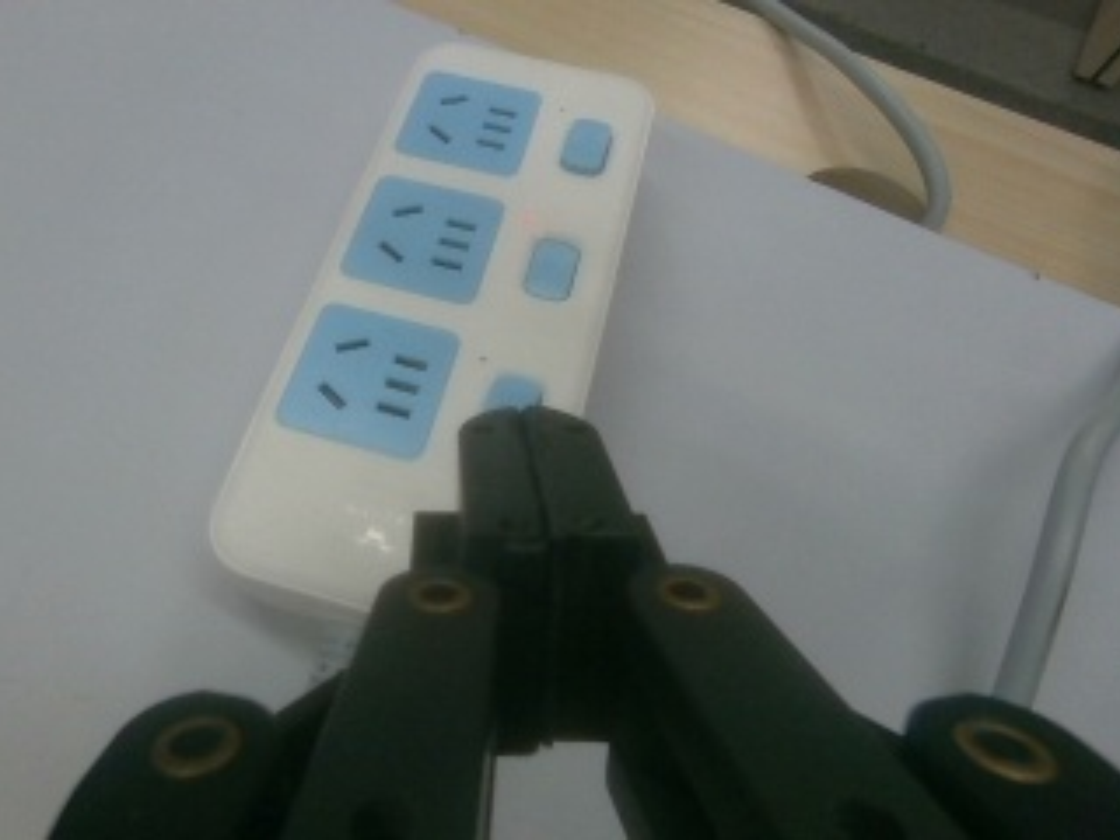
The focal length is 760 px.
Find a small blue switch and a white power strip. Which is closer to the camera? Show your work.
Small blue switch: at (586, 145), depth ≈ 20.5 cm
White power strip: at (446, 330), depth ≈ 18.0 cm
Comparison: 18.0 < 20.5
Answer: white power strip
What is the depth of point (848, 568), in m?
0.187
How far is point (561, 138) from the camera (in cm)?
20.8
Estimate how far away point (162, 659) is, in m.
0.175
